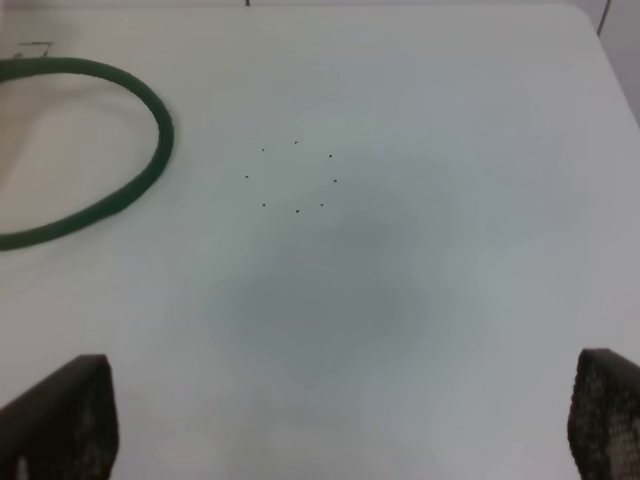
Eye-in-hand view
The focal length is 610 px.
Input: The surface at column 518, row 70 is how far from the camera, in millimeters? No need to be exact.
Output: 626
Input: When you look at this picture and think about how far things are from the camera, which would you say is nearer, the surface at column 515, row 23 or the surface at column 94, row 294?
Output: surface at column 94, row 294
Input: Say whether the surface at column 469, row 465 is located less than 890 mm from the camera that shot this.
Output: Yes.
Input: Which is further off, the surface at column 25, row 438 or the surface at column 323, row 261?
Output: surface at column 323, row 261
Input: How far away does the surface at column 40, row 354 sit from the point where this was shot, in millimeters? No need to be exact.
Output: 409
